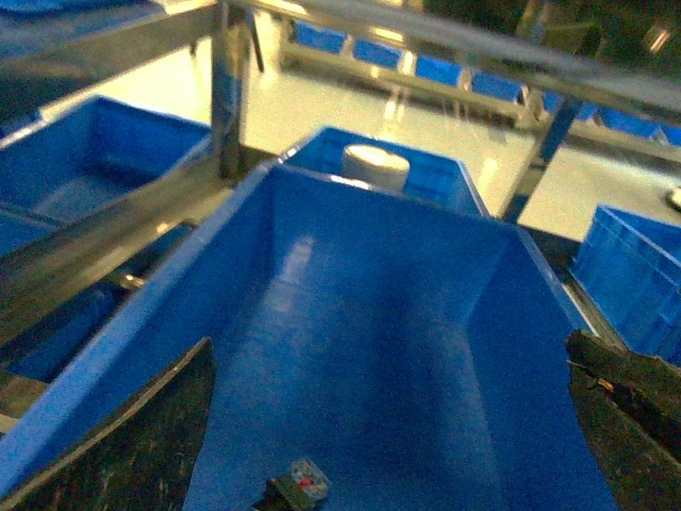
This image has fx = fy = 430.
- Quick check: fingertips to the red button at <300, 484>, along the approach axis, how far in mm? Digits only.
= 126
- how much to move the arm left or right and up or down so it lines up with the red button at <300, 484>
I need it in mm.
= left by 46, down by 249
